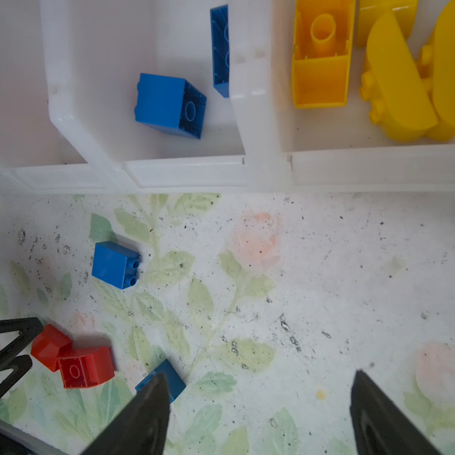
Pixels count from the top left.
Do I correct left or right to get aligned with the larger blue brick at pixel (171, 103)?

It's left for the larger blue brick at pixel (171, 103).

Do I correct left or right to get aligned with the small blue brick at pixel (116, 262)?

It's left for the small blue brick at pixel (116, 262).

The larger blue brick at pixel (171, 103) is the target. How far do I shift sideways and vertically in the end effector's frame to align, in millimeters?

In the gripper's own frame, pointing the fingers straight at the larger blue brick at pixel (171, 103) calls for a shift of 66 mm to the left and 86 mm up.

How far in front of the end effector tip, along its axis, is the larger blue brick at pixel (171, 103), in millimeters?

Roughly 142 mm.

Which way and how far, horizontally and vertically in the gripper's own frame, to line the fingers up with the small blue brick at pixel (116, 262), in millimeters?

The alignment correction needed for the small blue brick at pixel (116, 262) in the gripper's frame is 139 mm to the left and 42 mm down.

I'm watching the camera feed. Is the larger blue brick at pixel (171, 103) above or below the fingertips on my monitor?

The larger blue brick at pixel (171, 103) appears above the fingertips in the image.

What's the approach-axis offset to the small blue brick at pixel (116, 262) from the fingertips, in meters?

Approx. 0.142 m.

